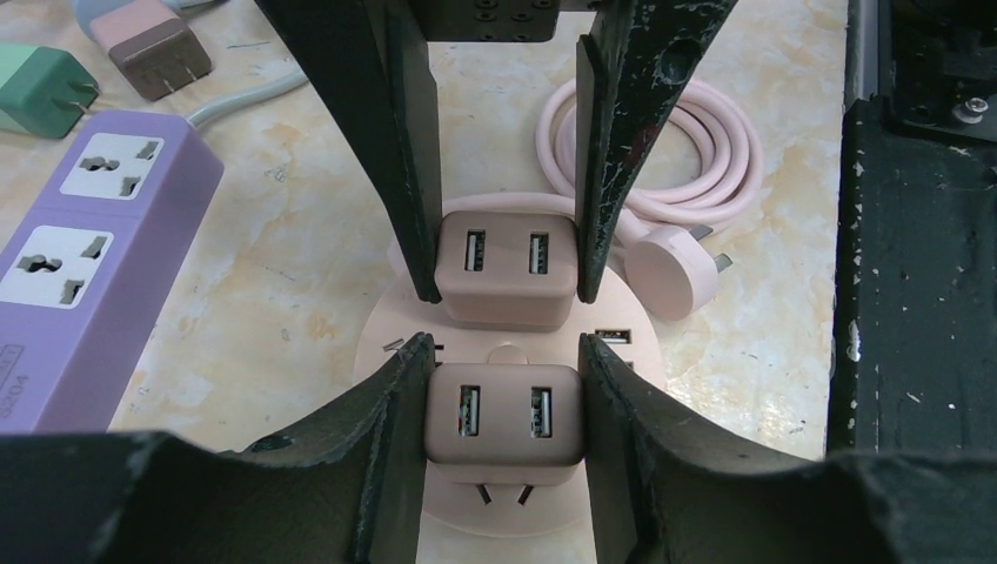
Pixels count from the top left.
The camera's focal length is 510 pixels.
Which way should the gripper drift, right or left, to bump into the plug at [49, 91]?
left
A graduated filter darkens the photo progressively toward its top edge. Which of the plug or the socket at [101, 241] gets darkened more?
the plug
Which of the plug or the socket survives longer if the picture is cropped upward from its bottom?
the plug
